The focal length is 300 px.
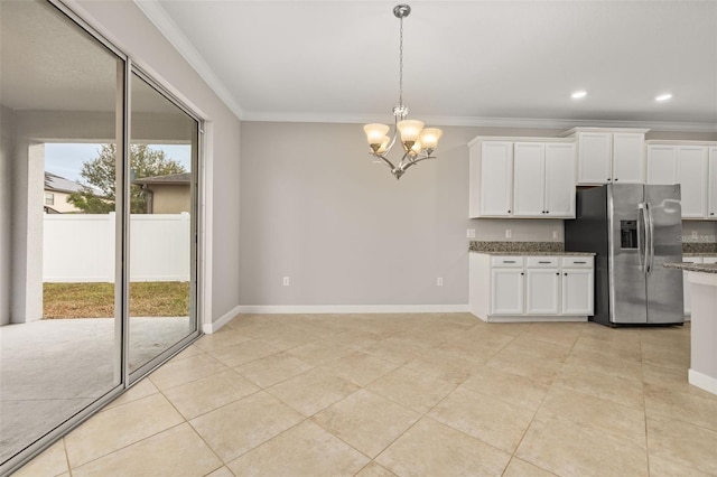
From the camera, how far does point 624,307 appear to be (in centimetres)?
365

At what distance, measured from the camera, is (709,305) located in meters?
2.16

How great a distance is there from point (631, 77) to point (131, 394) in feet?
17.5

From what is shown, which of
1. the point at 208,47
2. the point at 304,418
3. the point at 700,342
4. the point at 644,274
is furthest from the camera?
the point at 644,274

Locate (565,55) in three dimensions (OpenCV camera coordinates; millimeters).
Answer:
(1931, -1711, 2811)

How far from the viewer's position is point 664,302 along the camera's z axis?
366 centimetres

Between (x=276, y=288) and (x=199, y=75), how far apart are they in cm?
265

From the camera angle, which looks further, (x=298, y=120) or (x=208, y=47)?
(x=298, y=120)

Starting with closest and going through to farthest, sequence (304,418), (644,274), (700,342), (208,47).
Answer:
(304,418) < (700,342) < (208,47) < (644,274)

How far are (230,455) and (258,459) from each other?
0.15m

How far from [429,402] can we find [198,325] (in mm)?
2579

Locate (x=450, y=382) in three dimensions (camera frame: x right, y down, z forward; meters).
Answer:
(0.69, 1.08, 2.25)

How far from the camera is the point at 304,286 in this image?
4.23 m

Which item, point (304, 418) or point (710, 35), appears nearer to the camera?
point (304, 418)

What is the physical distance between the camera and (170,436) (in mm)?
1620

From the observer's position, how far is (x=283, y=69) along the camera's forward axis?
10.2ft

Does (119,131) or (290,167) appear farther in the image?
(290,167)

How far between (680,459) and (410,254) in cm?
307

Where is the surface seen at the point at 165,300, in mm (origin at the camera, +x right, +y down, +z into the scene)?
(-1835, 590, 2857)

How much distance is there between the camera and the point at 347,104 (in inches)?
154

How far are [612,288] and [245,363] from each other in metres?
4.23

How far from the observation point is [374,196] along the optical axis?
169 inches

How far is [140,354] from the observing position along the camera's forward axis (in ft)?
8.43
